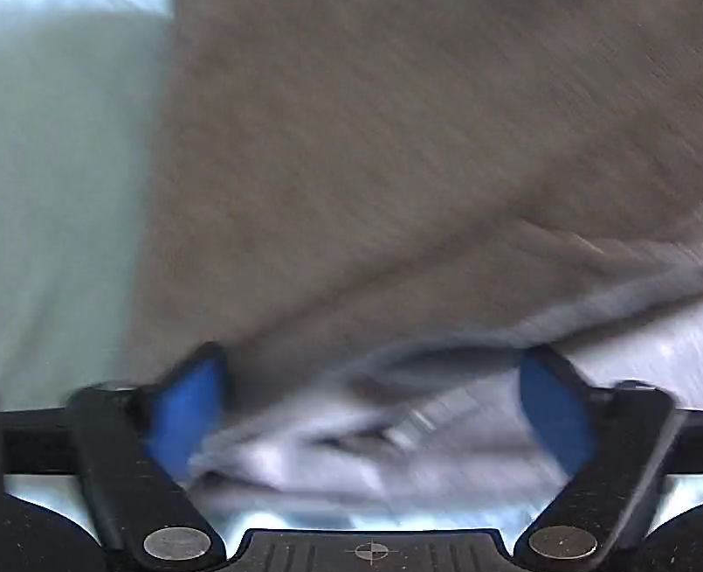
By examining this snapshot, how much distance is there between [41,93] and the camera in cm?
29.2

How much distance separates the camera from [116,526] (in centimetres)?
6.8

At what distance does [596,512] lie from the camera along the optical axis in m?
0.07

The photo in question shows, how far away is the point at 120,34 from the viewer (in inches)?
12.92

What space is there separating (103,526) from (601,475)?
60 mm

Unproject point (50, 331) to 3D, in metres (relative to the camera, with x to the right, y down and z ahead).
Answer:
(-0.112, 0.020, 0.227)

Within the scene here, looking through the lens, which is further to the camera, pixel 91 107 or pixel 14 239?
pixel 91 107

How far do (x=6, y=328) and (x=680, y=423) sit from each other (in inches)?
8.79

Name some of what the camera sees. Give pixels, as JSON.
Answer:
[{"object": "grey folded pants", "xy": [541, 55]}]

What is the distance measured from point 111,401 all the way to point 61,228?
0.18 metres

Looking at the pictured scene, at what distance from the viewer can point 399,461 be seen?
7.68 inches

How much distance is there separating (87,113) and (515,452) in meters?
0.24

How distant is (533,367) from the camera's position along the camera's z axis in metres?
0.13

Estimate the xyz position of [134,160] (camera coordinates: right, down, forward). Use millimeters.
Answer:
(-98, -54, 281)

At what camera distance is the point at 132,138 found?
28.7cm

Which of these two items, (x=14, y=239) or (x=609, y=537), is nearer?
(x=609, y=537)

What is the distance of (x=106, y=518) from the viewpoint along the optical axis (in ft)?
0.23

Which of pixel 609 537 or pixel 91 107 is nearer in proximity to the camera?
pixel 609 537
